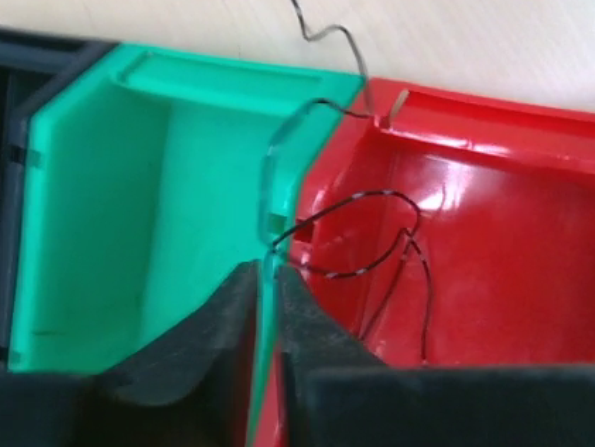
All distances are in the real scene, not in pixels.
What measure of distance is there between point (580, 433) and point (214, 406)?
0.04 metres

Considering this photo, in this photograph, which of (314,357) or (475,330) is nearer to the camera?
(314,357)

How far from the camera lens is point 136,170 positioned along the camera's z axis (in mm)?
272

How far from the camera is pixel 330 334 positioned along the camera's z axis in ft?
0.31

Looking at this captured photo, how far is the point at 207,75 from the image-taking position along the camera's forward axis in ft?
0.77

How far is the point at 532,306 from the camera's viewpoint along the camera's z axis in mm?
223

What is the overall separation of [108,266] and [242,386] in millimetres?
191

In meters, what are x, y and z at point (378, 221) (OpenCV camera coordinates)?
(0.033, -0.001, 0.231)

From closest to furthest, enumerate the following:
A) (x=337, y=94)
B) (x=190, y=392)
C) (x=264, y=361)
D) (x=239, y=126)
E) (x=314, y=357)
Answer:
(x=190, y=392) < (x=314, y=357) < (x=264, y=361) < (x=337, y=94) < (x=239, y=126)

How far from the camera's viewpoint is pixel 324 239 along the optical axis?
0.18 meters

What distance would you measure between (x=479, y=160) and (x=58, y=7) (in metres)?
0.25

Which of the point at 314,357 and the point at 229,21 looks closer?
the point at 314,357

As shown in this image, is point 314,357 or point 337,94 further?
point 337,94

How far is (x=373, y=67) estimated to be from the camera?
0.795 feet

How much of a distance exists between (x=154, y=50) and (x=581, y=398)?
0.821 ft

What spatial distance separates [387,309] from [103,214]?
0.14m

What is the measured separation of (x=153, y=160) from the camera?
0.924ft

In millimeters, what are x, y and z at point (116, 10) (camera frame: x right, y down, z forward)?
(-99, -116, 296)

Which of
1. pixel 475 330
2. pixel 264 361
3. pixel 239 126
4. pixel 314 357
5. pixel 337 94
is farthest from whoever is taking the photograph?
pixel 239 126

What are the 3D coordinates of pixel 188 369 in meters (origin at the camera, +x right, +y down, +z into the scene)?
(-0.015, 0.021, 0.078)

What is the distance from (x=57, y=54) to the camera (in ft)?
0.86

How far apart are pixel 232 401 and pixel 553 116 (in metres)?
0.16

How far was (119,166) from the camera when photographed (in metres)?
0.26
